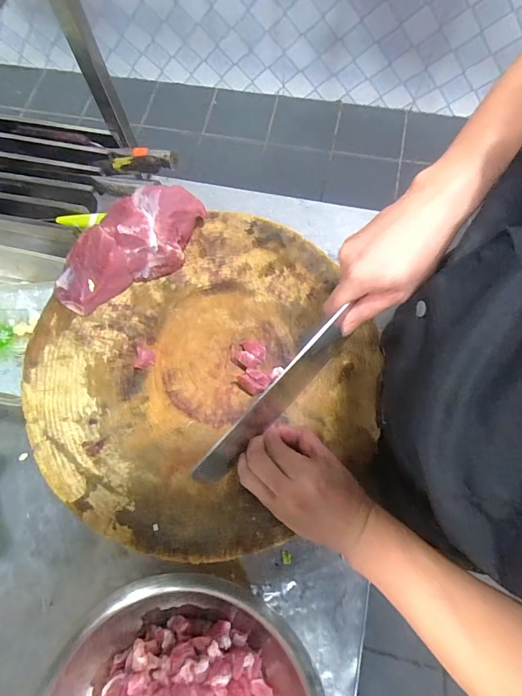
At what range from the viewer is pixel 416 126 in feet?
5.207

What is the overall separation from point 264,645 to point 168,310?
0.431 metres

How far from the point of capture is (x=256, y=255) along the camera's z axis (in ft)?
1.604

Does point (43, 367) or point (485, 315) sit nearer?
point (485, 315)

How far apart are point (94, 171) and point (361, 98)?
1.625 metres

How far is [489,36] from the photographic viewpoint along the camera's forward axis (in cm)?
138.4

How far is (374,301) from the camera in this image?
34.4 centimetres

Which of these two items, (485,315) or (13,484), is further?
(13,484)

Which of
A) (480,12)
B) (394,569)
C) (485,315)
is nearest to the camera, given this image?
(485,315)

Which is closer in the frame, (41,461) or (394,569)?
(394,569)

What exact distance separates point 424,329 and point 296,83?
6.135ft

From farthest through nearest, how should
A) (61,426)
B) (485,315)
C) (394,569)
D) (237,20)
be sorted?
(237,20) > (61,426) > (394,569) > (485,315)

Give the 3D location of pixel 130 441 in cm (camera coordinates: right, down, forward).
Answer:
(-14.1, 10.2, 41.6)

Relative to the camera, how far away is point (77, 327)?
457mm

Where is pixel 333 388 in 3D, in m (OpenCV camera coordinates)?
(0.080, 0.045, 0.425)

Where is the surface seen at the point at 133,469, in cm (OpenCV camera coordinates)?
(-13.5, 12.9, 40.5)

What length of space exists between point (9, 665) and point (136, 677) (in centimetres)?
18.0

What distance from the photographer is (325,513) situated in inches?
12.90

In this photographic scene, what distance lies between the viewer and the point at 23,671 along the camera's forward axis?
0.468 meters

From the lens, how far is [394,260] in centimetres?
32.3

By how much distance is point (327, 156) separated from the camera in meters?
1.695

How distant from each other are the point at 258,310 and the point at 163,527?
256mm

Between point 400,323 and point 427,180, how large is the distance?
0.122 metres
